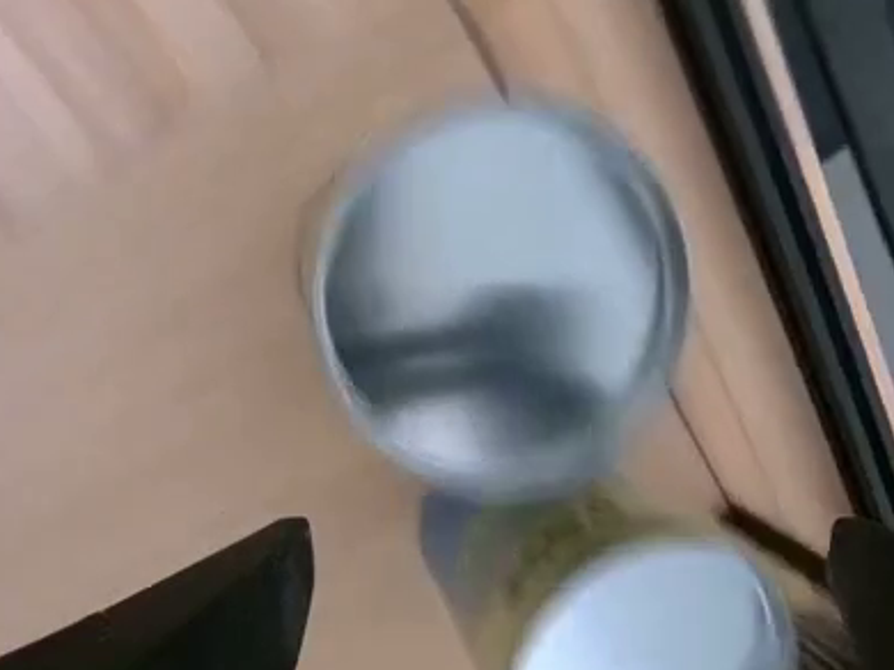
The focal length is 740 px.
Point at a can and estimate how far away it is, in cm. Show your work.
Location: (496, 265)
Edges: (460, 108), (542, 496)
Apparent size = √((542 − 460)² + (496 − 108)²) = 397 px
True size ≈ 8.1 cm
Distance = focal length × true size / apparent size = 740 × 8.1 / 397 = 15.1 cm
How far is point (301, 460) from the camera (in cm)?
23.2
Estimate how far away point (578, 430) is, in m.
0.16
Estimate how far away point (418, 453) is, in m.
0.15
